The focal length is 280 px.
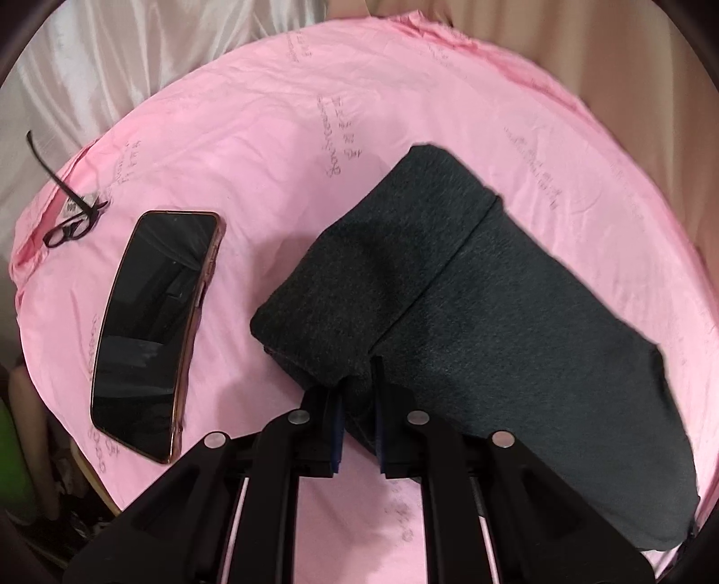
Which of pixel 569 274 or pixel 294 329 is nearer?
pixel 294 329

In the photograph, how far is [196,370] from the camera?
135mm

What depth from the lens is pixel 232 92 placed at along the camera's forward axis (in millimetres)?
226

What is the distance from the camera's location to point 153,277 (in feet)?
0.471

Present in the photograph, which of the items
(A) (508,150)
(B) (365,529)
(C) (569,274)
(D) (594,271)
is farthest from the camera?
(A) (508,150)

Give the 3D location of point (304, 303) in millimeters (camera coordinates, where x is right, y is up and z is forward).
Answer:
(-20, -4, 106)

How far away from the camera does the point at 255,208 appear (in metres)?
0.174

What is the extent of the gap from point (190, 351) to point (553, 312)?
0.736 feet

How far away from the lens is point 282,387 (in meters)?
0.137

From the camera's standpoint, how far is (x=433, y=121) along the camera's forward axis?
228mm

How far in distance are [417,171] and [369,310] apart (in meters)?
0.075

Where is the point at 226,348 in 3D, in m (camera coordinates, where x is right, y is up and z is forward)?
(-0.073, -0.031, 0.141)

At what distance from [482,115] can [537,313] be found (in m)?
0.241

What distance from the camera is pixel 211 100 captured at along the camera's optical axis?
0.221 meters

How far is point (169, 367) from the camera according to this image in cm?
12.8

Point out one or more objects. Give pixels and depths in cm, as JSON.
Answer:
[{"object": "pink sheet", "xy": [270, 148], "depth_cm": 19.5}, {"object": "black phone", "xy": [153, 328], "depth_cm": 13.3}]

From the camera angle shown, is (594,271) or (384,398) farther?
(594,271)

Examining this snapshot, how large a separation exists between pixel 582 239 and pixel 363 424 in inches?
10.26
